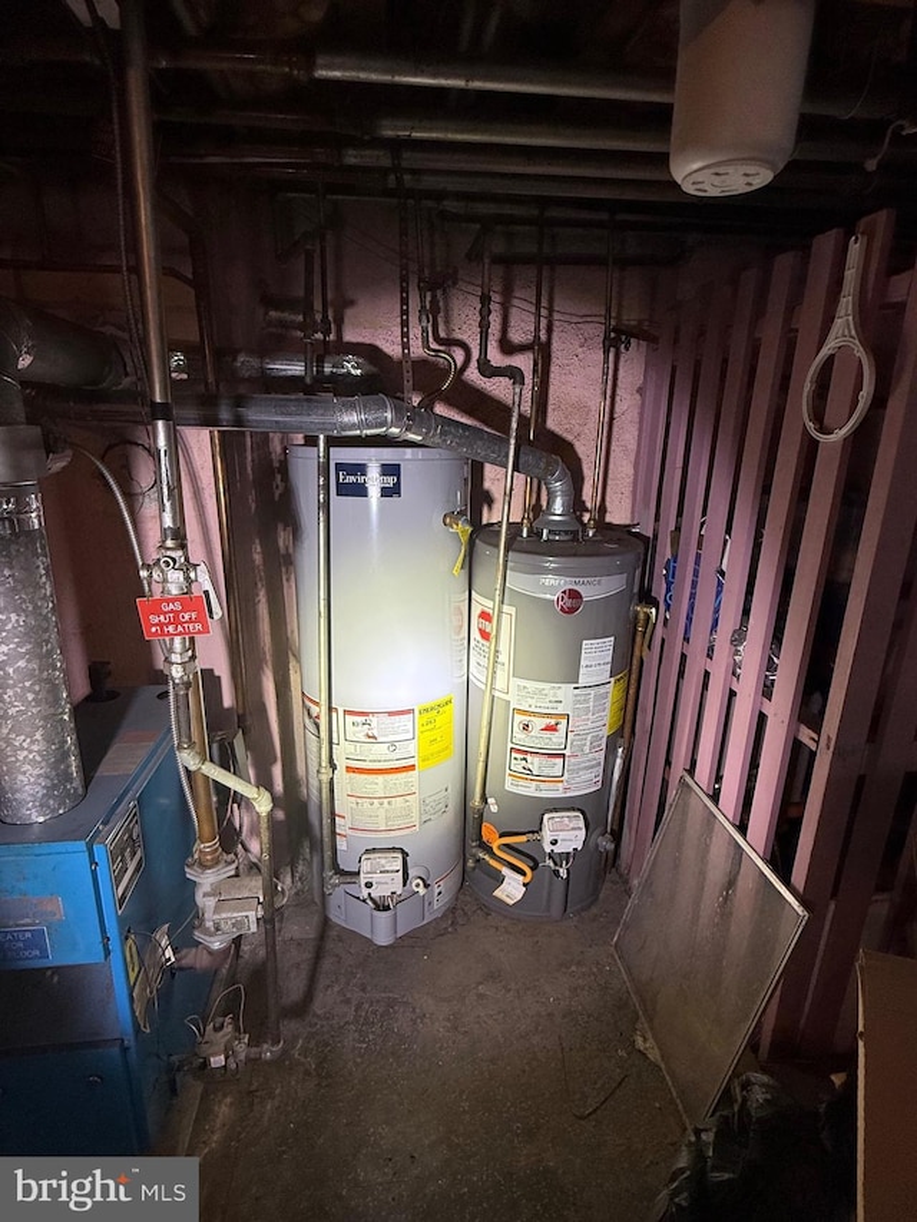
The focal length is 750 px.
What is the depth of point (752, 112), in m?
1.299
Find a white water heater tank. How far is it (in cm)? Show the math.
Pixel: (387, 676)
Edge pixels: (378, 444), (396, 934)
Apparent span = √((396 - 378)² + (934 - 444)²) = 490 px
Real span ≈ 143.0 cm
Distance from the camera = focal length × real span / apparent span = 750 × 143.0 / 490 = 218.9 cm
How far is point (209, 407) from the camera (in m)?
1.749
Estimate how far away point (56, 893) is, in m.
1.507
